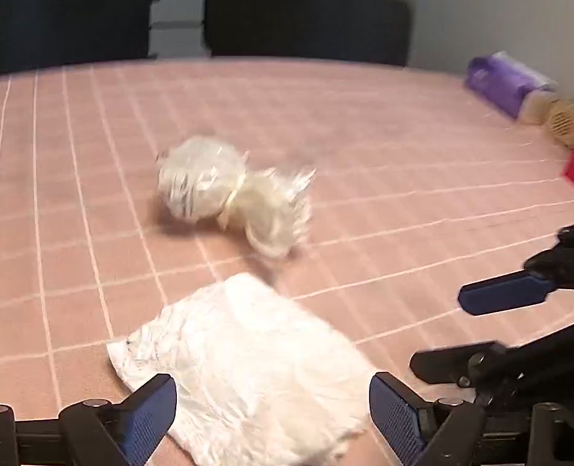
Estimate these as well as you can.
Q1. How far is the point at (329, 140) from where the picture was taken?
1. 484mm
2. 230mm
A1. 1.

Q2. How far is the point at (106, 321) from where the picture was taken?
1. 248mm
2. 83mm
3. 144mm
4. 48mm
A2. 1.

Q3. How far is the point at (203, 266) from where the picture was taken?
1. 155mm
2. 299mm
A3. 2.

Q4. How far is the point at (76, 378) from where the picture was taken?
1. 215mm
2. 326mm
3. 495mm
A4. 1.

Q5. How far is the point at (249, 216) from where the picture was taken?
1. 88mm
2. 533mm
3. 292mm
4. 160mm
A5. 3.

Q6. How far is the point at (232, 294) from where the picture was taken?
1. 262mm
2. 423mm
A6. 1.

